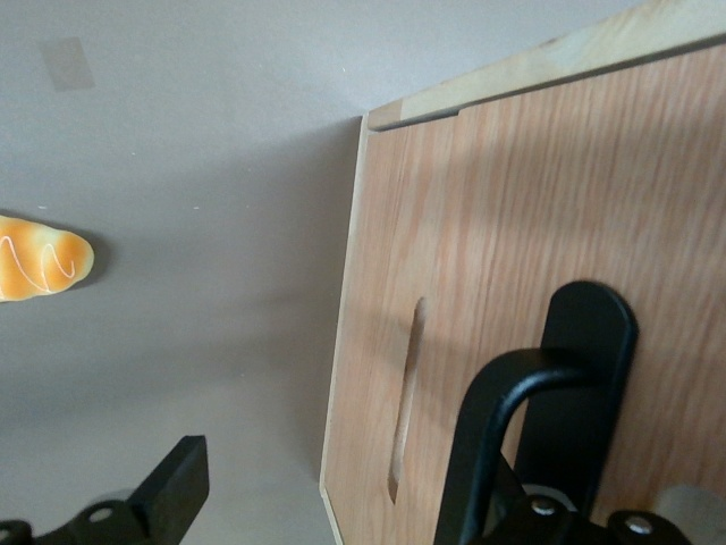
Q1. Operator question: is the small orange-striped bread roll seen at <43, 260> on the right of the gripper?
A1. No

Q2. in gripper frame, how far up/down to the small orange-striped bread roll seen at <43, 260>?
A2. 1.8 inches up

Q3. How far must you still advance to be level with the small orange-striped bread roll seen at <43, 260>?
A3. 4.8 inches

